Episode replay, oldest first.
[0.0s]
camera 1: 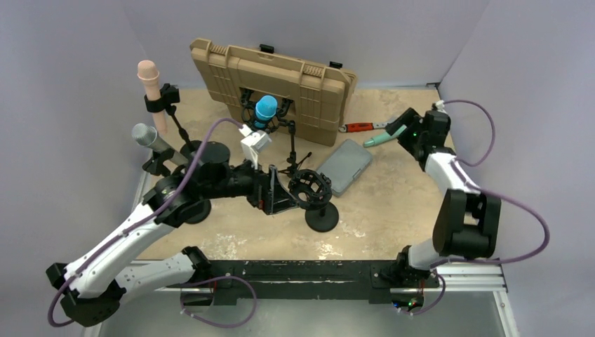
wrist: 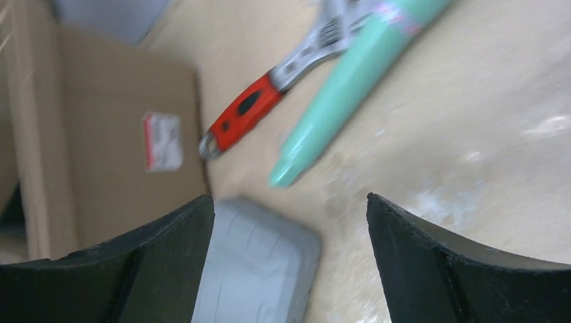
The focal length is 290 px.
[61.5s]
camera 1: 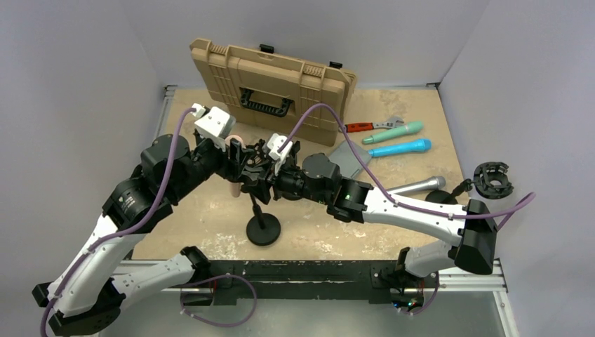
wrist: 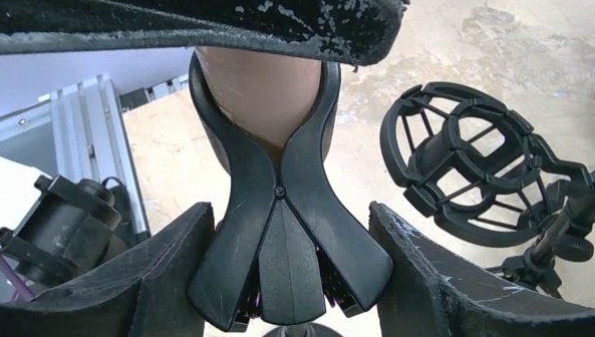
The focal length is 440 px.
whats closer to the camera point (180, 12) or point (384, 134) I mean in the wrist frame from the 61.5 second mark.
Point (180, 12).
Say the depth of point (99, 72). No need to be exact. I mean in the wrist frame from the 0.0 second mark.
It's 247 millimetres away.
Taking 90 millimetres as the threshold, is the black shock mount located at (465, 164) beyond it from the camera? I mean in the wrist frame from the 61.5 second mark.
yes
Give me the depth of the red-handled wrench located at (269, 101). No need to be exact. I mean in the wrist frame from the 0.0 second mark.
I'd say 289 millimetres.
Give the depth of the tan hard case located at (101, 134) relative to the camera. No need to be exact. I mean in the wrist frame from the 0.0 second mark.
About 245 millimetres.
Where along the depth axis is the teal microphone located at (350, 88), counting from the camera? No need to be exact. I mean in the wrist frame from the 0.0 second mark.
Somewhere near 226 millimetres.
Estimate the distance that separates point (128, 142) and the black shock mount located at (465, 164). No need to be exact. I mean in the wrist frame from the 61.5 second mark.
463 millimetres
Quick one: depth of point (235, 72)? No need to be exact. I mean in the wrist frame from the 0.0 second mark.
About 333 millimetres from the camera.
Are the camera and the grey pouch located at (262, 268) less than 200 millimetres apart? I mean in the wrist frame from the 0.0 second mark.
no
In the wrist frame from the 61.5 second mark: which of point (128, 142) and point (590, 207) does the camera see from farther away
point (128, 142)
